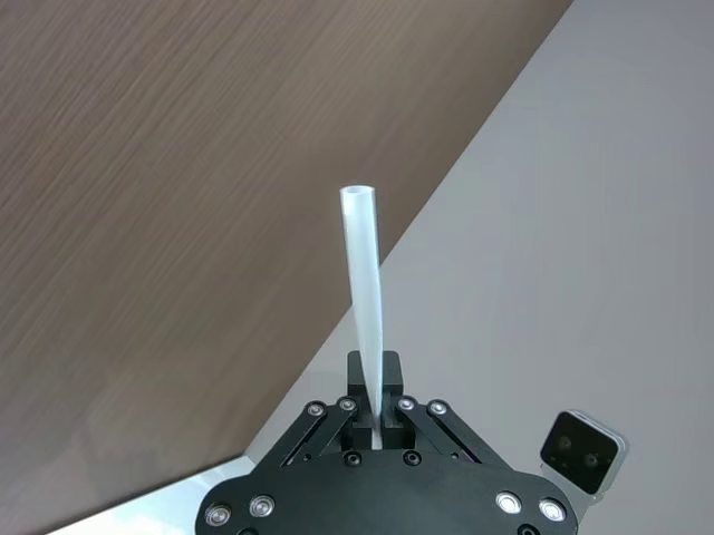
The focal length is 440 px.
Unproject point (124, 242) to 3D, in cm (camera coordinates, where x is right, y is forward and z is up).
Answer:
(-15.0, 28.3, 1.8)

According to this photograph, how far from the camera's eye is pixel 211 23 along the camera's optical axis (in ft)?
0.788

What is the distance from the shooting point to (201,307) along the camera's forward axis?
401 mm

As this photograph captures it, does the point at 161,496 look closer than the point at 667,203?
Yes

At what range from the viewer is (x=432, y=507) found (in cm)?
10.1

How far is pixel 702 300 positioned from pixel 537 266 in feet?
0.767

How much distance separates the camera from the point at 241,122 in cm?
30.4

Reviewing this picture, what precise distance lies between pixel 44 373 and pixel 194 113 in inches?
7.96

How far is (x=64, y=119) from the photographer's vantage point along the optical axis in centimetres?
20.8

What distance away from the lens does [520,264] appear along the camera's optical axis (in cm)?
72.4

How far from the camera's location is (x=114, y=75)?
0.214m

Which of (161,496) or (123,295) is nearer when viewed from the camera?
(123,295)

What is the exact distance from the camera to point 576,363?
673mm

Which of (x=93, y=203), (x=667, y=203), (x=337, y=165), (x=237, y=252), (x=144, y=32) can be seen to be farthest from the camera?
(x=667, y=203)

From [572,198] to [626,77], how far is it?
231 millimetres

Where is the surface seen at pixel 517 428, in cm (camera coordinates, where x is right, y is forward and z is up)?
(25.1, 68.1, -24.8)

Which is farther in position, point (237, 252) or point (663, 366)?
point (663, 366)

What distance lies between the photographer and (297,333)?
2.118 feet

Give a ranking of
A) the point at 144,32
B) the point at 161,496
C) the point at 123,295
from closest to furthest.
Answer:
1. the point at 144,32
2. the point at 123,295
3. the point at 161,496

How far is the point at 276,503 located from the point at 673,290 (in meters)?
0.744

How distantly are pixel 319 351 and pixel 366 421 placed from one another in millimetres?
648

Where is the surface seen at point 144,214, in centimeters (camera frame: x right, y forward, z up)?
(-13.7, 28.3, 3.6)

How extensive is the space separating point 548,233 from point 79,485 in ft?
2.321
